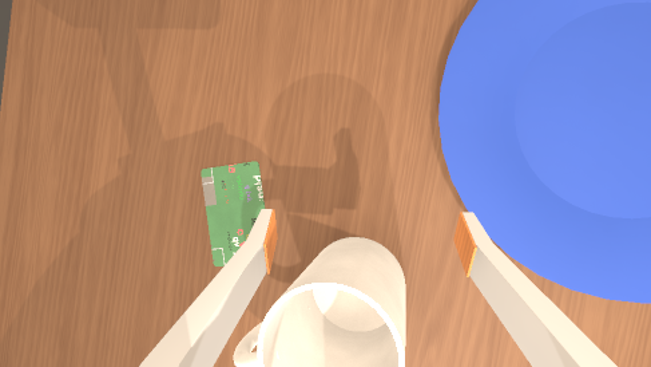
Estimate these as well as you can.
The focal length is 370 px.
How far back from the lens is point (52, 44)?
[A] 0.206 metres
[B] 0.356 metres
B
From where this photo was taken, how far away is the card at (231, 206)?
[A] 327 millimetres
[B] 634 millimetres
A
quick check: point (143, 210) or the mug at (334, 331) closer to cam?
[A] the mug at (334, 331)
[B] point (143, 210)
A
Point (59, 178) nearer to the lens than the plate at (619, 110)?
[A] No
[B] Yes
A
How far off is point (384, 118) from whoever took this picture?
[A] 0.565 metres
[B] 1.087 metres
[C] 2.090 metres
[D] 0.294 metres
D
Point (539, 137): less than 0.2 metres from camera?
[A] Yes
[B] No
B
